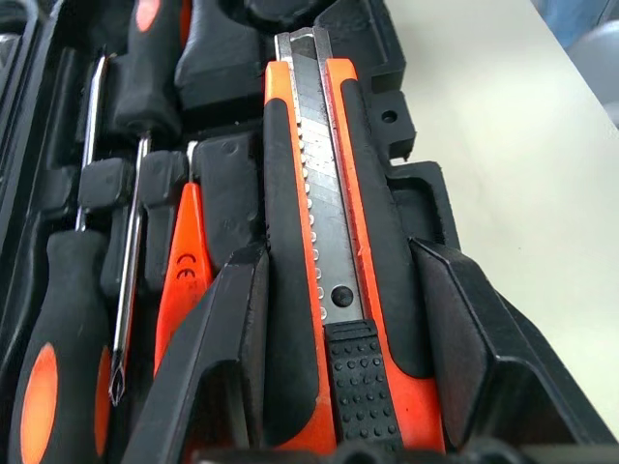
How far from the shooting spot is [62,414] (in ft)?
0.328

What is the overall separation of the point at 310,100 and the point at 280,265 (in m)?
0.054

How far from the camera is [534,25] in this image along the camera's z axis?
0.156 m

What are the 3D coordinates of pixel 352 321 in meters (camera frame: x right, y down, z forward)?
(0.009, 0.019, 0.083)

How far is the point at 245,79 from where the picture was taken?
0.469 feet

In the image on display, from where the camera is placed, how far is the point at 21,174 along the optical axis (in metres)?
0.133

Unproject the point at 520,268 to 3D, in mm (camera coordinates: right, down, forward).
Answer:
(66, 11, 119)

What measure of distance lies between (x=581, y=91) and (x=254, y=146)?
122 millimetres

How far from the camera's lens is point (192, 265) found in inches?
4.44

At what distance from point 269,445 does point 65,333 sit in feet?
0.243

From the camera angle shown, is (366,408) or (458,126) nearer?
(366,408)

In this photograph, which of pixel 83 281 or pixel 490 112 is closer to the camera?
pixel 83 281

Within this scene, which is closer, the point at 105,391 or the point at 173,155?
the point at 105,391

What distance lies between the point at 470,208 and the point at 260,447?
0.326 ft

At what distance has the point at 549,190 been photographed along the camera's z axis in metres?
0.127

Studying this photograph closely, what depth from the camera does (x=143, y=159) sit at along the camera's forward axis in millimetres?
131

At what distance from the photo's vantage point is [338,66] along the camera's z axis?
0.378ft

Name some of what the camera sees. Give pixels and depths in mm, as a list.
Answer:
- knife (307, 241): 93 mm
- slim orange tester pen (186, 261): 114 mm
